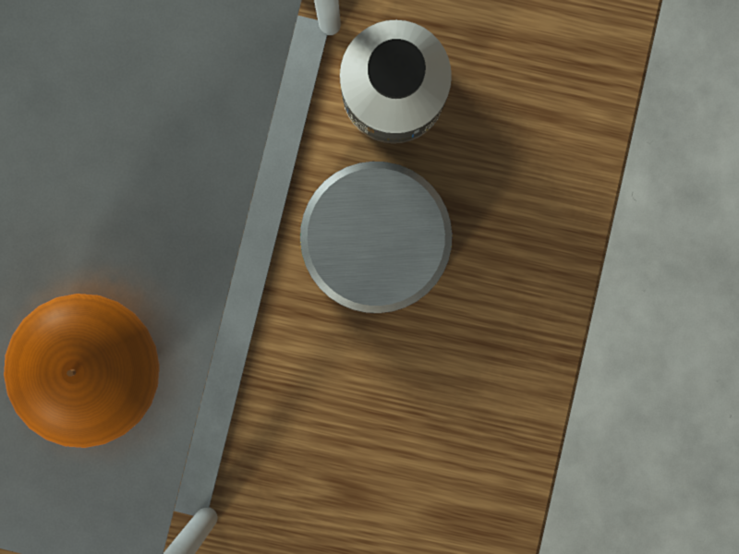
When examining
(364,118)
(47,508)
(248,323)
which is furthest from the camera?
(248,323)

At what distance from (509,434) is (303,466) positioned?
11.9cm

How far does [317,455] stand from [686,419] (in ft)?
2.911

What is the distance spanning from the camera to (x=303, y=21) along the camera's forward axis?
134.1cm

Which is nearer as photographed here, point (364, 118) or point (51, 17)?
point (51, 17)

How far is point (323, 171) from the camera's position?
4.415 ft

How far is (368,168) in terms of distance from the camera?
1.311 metres

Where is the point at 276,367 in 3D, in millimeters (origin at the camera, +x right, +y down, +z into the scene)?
(-53, 52, 1344)

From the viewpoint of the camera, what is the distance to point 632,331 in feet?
7.122

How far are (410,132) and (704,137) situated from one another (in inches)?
37.18

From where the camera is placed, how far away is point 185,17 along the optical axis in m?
1.021

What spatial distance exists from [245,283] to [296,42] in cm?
14.0

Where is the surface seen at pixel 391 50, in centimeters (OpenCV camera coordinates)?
(1.1, -11.7, 120.8)

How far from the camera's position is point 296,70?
4.399 ft

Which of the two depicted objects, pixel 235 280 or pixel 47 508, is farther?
pixel 235 280

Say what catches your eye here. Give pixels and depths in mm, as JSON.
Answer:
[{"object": "bottle", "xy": [394, 80], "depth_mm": 1208}]

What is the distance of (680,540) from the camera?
2169 mm

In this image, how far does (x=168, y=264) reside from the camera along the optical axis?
1.020m
